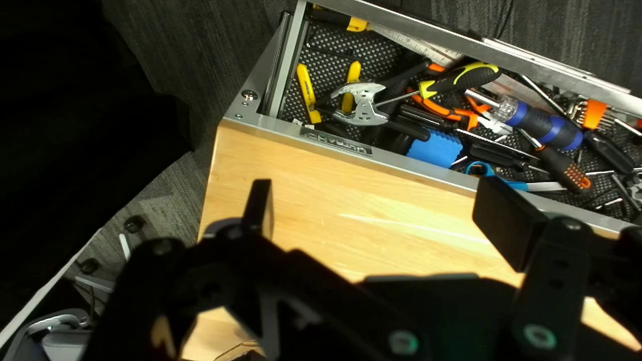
Estimate how far from the lens the point at <420, 311> is.
=> Close to 8.5 cm.
Is it the point at <205, 160> or the point at <577, 144> that's closer to the camera?
=> I'd say the point at <577, 144>.
Depth-wise, which is further back, the point at <458, 252> or the point at <458, 279>?
=> The point at <458, 252>, it's more distant.
State how much farther from the camera the point at <210, 201> is than the point at <253, 224>.
=> The gap is 35.7 cm.
Distance from the point at <205, 160> to the point at <210, 201>?
=> Roughly 98.8 cm.
